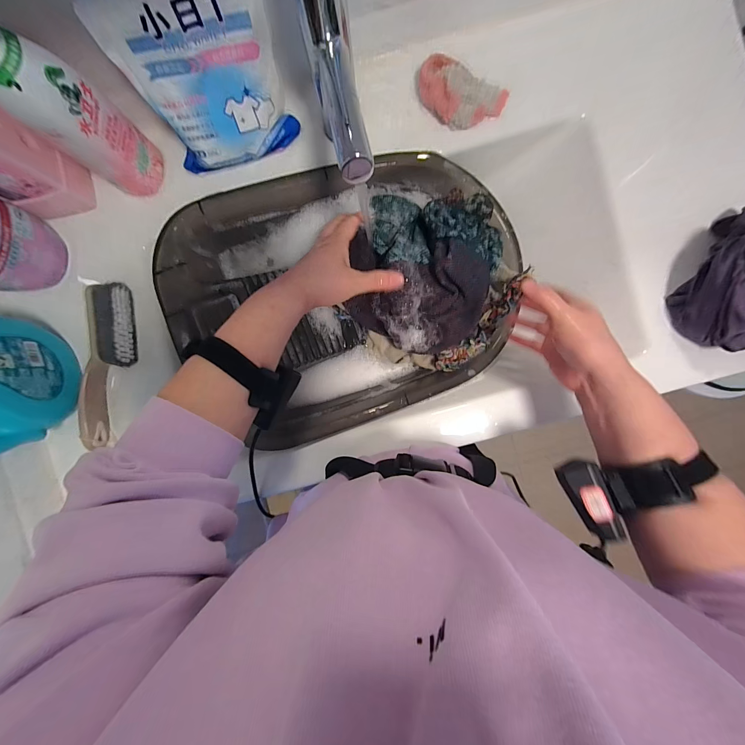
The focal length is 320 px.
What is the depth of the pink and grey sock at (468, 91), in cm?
38.9
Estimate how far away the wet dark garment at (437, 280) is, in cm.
42.2
